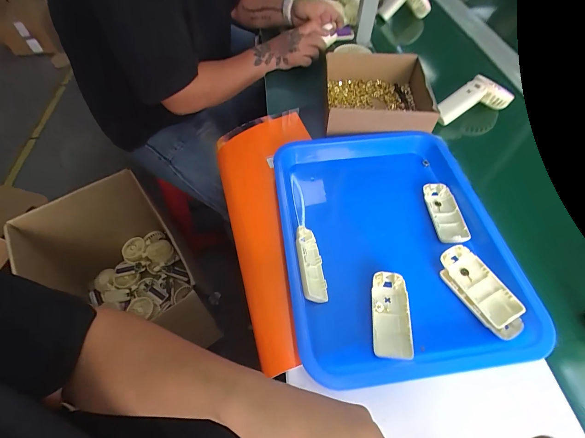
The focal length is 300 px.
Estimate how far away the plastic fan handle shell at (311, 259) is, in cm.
40.7
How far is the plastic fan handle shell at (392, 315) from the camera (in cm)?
37.7
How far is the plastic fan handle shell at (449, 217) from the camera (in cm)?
46.6
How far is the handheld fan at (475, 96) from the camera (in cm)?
61.4
